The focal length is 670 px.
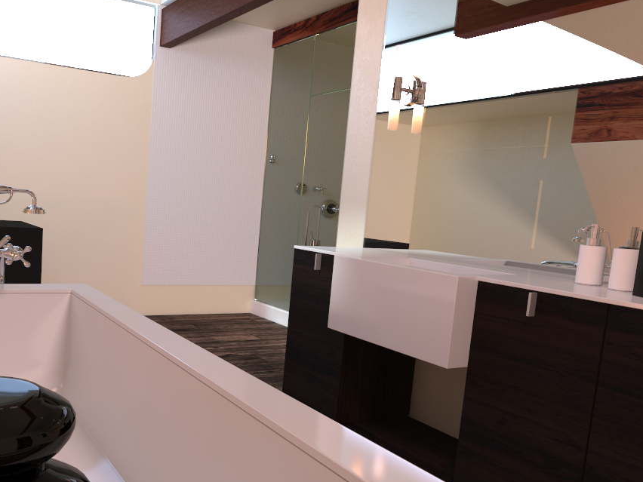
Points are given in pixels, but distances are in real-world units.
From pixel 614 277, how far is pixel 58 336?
1.83 metres

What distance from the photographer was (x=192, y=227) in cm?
572

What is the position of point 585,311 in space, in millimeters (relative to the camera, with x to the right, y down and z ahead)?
(637, 172, 1633)

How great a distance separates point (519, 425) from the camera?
179 centimetres

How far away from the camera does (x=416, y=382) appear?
106 inches

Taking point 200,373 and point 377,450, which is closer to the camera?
point 377,450

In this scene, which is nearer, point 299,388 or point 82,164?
point 299,388

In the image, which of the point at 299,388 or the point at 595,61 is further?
the point at 299,388

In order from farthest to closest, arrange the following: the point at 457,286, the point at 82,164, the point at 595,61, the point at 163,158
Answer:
the point at 163,158 > the point at 82,164 > the point at 595,61 > the point at 457,286

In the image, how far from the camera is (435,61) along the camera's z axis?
2.68 meters

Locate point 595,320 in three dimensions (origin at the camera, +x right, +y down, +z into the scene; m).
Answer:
(0.65, 0.19, 1.61)

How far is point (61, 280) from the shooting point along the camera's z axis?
17.0ft

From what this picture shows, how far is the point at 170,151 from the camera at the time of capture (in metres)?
5.56

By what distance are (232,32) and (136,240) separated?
1.96 metres

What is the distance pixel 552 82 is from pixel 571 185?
35 cm

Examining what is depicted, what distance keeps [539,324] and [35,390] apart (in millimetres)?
1466

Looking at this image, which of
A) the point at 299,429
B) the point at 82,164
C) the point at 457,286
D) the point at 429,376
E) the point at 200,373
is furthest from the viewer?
the point at 82,164

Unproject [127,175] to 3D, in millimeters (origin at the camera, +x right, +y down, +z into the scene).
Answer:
(-1567, -529, 5381)

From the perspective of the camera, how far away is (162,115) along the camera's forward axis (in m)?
5.51

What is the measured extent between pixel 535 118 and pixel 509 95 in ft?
0.48

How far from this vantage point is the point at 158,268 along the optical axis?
558 cm

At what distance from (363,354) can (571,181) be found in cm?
96

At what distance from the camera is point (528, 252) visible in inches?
87.9
